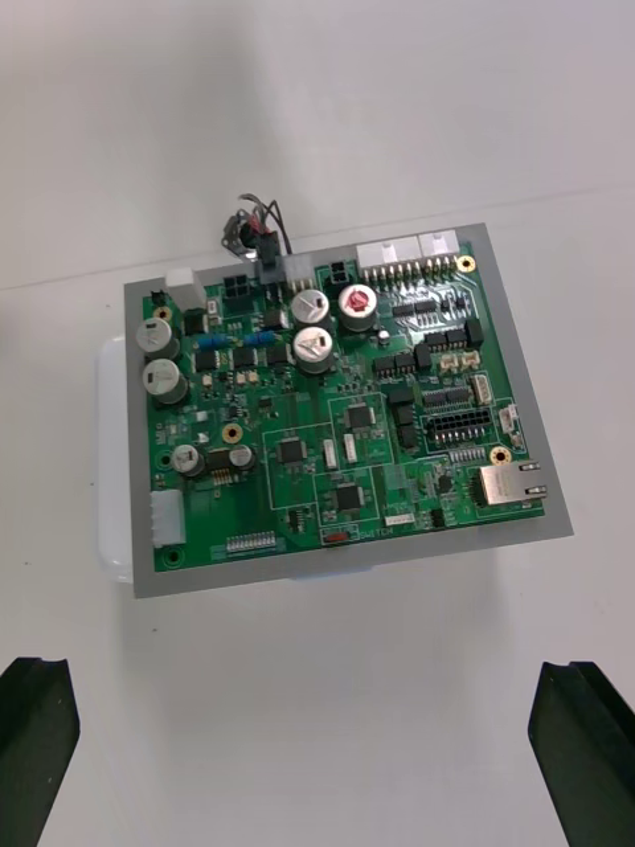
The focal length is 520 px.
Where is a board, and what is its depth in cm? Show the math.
Pixel: (382, 437)
Edge pixels: (148, 431), (508, 379)
Span in the image = sqrt((508 - 148)^2 + (431 - 379)^2) = 364 px
Actual span: about 17.1 cm
Distance = focal length * actual span / span in the image = 520 * 17.1 / 364 = 24.4 cm
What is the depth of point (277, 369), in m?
0.251
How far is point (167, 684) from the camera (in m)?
0.345
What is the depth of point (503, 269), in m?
0.415
